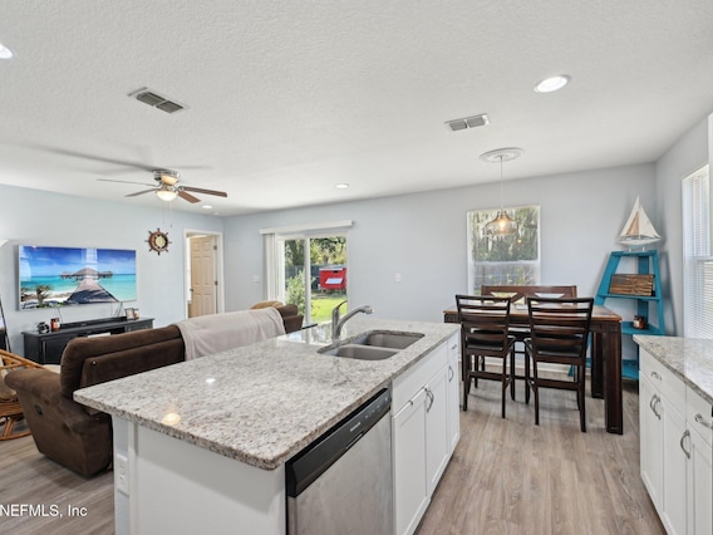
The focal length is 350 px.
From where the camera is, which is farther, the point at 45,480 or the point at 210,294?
the point at 210,294

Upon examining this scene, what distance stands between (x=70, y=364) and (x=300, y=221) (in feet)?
14.4

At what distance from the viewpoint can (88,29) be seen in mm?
1512

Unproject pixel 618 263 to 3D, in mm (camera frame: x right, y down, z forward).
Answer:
(2901, -49, 3927)

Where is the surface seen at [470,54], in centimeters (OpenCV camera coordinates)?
(57, -108, 177)

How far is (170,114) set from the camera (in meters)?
2.36

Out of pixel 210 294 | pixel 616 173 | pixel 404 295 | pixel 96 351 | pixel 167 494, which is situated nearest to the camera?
pixel 167 494

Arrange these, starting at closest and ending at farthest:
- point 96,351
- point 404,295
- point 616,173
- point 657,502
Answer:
point 657,502
point 96,351
point 616,173
point 404,295

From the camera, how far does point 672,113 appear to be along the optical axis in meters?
2.56

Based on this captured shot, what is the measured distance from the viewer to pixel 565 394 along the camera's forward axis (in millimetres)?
3484

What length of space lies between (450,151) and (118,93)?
2.60m

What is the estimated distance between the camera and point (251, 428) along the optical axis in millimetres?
925

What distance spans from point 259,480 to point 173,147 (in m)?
2.95

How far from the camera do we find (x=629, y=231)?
12.0ft

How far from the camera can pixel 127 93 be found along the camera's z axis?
6.76 feet

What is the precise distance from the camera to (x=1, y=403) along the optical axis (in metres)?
2.70

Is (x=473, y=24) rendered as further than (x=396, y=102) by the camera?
No

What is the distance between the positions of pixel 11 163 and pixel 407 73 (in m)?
3.81

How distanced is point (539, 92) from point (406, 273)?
3250mm

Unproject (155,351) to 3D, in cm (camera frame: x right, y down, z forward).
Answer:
(-135, 56, 230)

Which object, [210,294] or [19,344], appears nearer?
[19,344]

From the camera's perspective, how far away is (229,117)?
2.43m

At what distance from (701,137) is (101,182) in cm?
575
